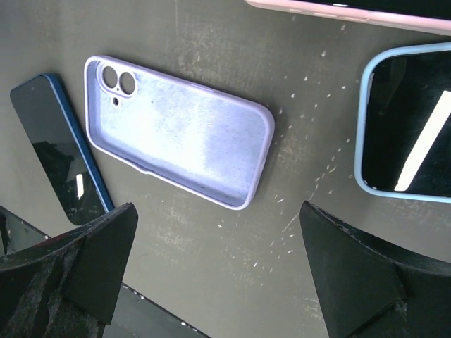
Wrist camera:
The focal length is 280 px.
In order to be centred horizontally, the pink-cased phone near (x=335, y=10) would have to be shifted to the left.
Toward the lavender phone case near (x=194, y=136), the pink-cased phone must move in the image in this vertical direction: down.
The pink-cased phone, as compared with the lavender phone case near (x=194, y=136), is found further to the right in the image.
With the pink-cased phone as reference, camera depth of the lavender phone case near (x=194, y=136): farther.
